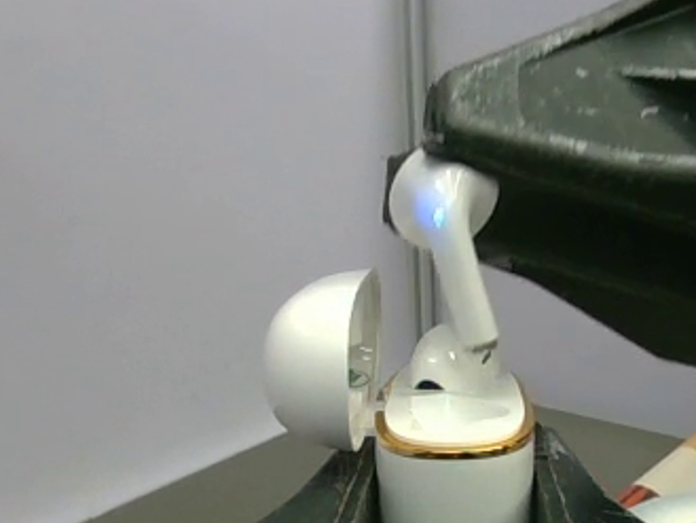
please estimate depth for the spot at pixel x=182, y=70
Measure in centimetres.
81.8 centimetres.
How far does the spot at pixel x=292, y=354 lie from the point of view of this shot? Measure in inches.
4.3 inches.
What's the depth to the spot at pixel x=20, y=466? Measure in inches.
28.8 inches.
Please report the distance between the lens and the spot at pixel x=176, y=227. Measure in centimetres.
82.7 centimetres.
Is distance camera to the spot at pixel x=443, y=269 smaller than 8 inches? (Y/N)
Y.
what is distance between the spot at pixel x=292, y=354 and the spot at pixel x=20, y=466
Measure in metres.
0.698 metres.
